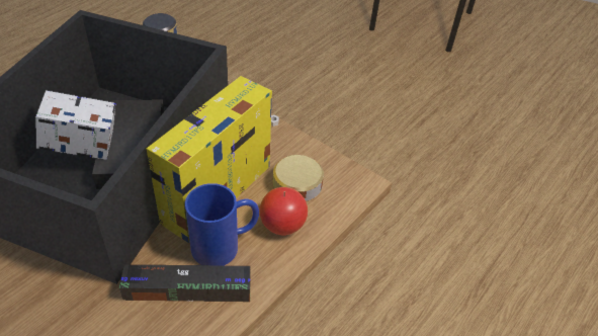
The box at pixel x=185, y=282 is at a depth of 807 mm.
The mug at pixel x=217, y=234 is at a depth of 813 mm.
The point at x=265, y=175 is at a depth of 1011 mm.
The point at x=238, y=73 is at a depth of 2594 mm.
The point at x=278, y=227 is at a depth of 881 mm.
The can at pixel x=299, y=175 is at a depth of 967 mm.
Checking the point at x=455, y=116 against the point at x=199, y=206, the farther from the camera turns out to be the point at x=455, y=116.
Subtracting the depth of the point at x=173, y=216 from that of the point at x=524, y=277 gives 1044 mm.
